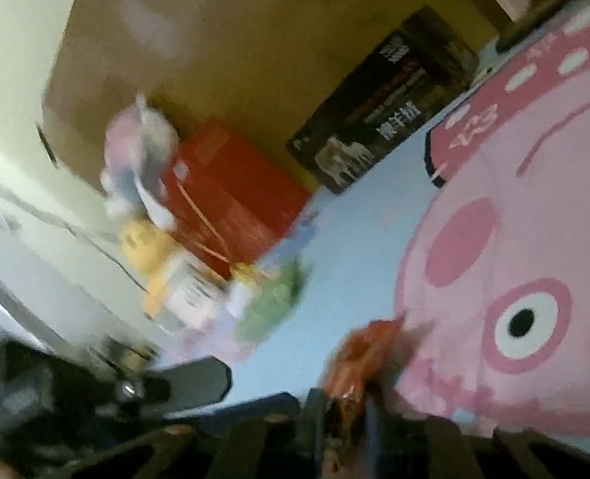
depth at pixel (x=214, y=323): 62.4 cm.
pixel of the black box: (x=384, y=112)
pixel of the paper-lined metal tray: Not found.
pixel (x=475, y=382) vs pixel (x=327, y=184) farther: Pixel (x=327, y=184).
